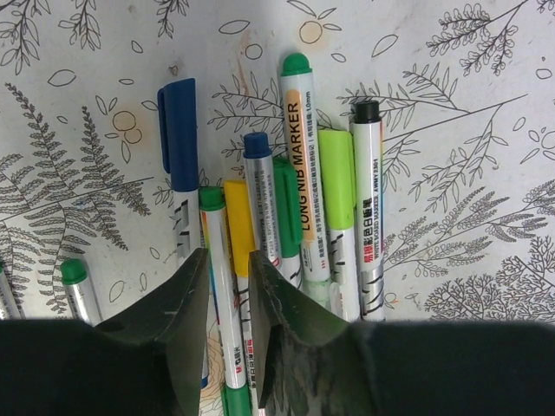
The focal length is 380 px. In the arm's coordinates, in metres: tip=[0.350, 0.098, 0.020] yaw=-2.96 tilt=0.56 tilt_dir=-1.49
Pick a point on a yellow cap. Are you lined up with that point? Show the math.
Yellow cap: at (236, 188)
Where the gripper would land: (227, 251)
Gap right in the picture ≈ 0.003 m
Gap up in the picture ≈ 0.027 m
Picture right, in the arm's axes = (cos(yaw), sin(yaw)) = (cos(-2.96), sin(-2.96)) = (-0.984, -0.181)
Picture up, in the arm's axes = (-sin(yaw), cos(yaw)) = (0.181, -0.984)
Move = gap right · picture right + gap up · picture up = 0.003 · (-0.984, -0.181) + 0.027 · (0.181, -0.984) = (0.002, -0.027) m
Goal = tip + move = (0.350, 0.098) + (0.002, -0.027) = (0.352, 0.071) m
Distance to move = √(0.002² + (-0.027)²) = 0.027 m
Lined up (within 0.02 m)? 0.027 ≥ 0.02, so no
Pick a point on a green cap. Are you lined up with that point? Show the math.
Green cap: at (336, 140)
Where the gripper would land: (227, 251)
Gap right in the picture ≈ 0.042 m
Gap up in the picture ≈ 0.044 m
Picture right, in the arm's axes = (cos(yaw), sin(yaw)) = (cos(-2.96), sin(-2.96)) = (-0.984, -0.181)
Picture up, in the arm's axes = (-sin(yaw), cos(yaw)) = (0.181, -0.984)
Move = gap right · picture right + gap up · picture up = 0.042 · (-0.984, -0.181) + 0.044 · (0.181, -0.984) = (-0.033, -0.051) m
Goal = tip + move = (0.350, 0.098) + (-0.033, -0.051) = (0.317, 0.047) m
Distance to move = √((-0.033)² + (-0.051)²) = 0.061 m
Lined up (within 0.02 m)? 0.061 ≥ 0.02, so no
